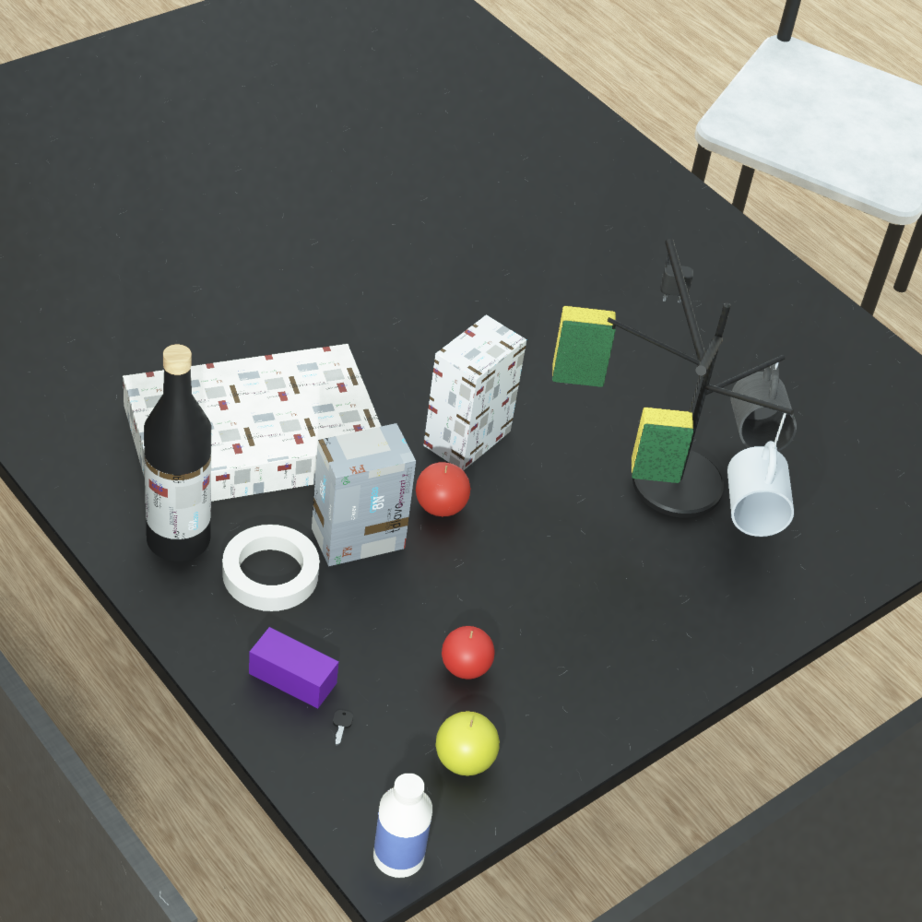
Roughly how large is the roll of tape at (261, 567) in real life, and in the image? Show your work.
Real span ≈ 11.2 cm
Edge pixels: (222, 567), (318, 567)
Apparent span = 318 - 222 = 96 px
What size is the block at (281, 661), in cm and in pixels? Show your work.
Real span ≈ 10.0 cm
Edge pixels: (253, 647), (333, 687)
Apparent span = √((333 - 253)² + (687 - 647)²) = 89 px
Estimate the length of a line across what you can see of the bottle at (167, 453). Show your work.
Real span ≈ 7.4 cm
Edge pixels: (144, 453), (210, 453)
Apparent span = 210 - 144 = 66 px
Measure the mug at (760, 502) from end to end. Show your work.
Real span ≈ 10.8 cm
Edge pixels: (754, 448), (765, 535)
Apparent span = √((765 - 754)² + (535 - 448)²) = 88 px
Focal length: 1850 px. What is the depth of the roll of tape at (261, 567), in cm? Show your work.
Depth = focal length × real span / apparent span = 1850 × 11.2 / 96 = 215.8 cm
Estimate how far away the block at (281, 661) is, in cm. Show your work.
Depth = focal length × real span / apparent span = 1850 × 10.0 / 89 = 207.9 cm
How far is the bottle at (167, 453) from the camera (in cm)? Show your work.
Depth = focal length × real span / apparent span = 1850 × 7.4 / 66 = 207.4 cm
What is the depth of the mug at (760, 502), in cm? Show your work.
Depth = focal length × real span / apparent span = 1850 × 10.8 / 88 = 227.0 cm
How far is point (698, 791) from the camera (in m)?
2.944
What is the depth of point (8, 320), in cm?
244.4
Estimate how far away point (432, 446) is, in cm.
235.2
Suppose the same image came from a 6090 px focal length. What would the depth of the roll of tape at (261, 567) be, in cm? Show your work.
Depth = focal length × real span / apparent span = 6090 × 11.2 / 96 = 710.5 cm
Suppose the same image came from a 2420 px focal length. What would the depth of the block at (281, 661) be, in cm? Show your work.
Depth = focal length × real span / apparent span = 2420 × 10.0 / 89 = 271.9 cm
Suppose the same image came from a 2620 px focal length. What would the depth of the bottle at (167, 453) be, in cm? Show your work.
Depth = focal length × real span / apparent span = 2620 × 7.4 / 66 = 293.8 cm
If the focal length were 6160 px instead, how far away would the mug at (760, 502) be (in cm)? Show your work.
Depth = focal length × real span / apparent span = 6160 × 10.8 / 88 = 756.0 cm
